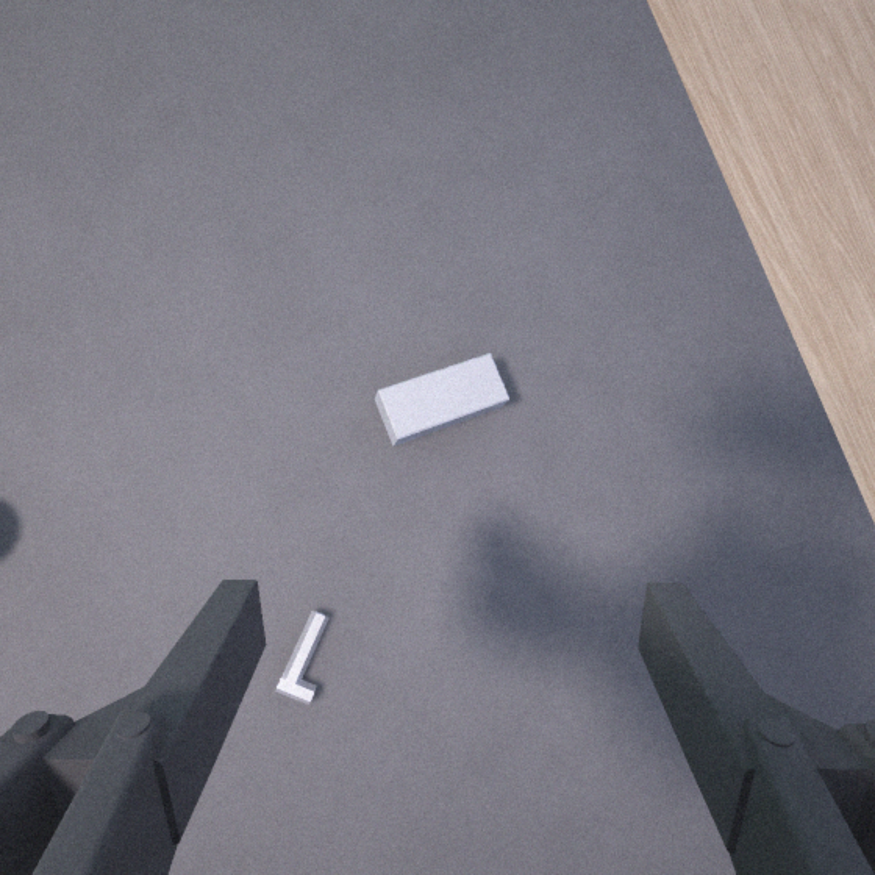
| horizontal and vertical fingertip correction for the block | left: 0.4 centimetres, up: 0.2 centimetres |
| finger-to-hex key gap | 13.8 centimetres |
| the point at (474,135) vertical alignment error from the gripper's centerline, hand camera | up: 12.1 centimetres |
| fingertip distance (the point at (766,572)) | 24.0 centimetres |
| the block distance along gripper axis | 15.1 centimetres |
